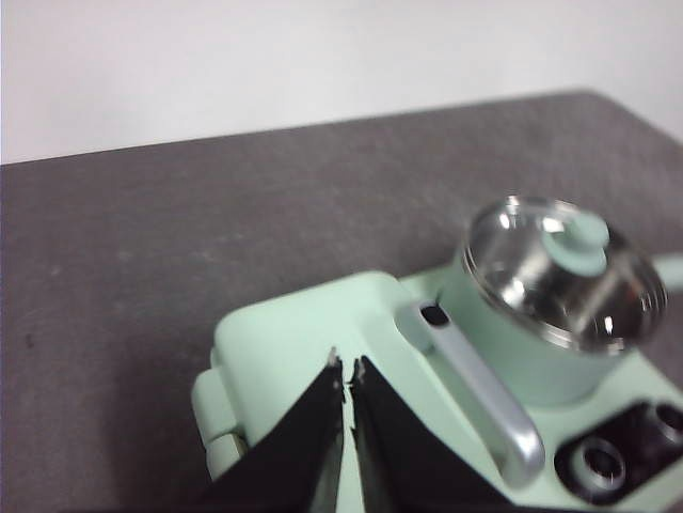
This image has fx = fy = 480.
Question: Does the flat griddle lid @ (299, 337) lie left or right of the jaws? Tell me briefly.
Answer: The answer is left.

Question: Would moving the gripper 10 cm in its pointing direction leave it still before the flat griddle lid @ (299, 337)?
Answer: Yes.

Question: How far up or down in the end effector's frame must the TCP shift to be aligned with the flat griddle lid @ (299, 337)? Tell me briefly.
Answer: Shift 11.3 cm down.

